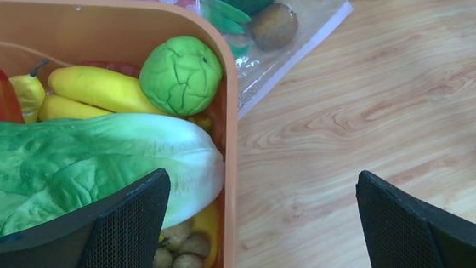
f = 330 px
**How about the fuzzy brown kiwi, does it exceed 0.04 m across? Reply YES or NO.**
YES

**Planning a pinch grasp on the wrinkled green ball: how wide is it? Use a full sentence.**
The wrinkled green ball is approximately 0.069 m in width.

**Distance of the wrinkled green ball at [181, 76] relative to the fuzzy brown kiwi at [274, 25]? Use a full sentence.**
The distance separating the fuzzy brown kiwi and the wrinkled green ball is roughly 0.207 m.

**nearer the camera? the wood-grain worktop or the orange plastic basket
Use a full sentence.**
When the wood-grain worktop and the orange plastic basket are compared by distance to the camera, the closer is the orange plastic basket.

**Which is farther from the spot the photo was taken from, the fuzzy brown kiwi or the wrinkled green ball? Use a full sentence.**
Ranking the fuzzy brown kiwi and the wrinkled green ball by depth, the farther comes out as the fuzzy brown kiwi.

